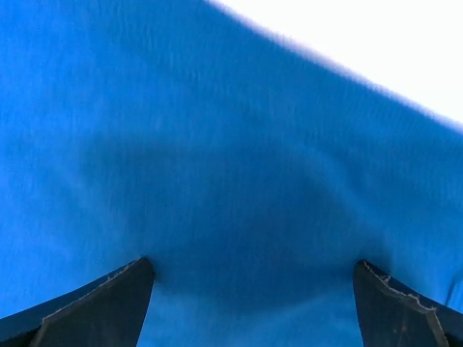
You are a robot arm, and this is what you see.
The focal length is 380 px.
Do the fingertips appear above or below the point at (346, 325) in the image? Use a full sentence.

In the image, the fingertips are above the point at (346, 325).

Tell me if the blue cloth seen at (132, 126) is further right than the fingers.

No.

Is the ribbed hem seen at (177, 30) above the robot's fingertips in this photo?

Yes.

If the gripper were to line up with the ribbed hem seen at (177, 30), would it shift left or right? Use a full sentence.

The lateral correction needed for the ribbed hem seen at (177, 30) is to the left.

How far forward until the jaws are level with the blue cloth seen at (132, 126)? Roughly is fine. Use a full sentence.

Ignoring sideways offset, the blue cloth seen at (132, 126) is ahead of the fingertips along the tool axis by 3 centimeters.

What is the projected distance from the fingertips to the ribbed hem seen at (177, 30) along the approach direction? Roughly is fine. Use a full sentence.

The approach-axis offset between the TCP and the ribbed hem seen at (177, 30) is 4 centimeters.

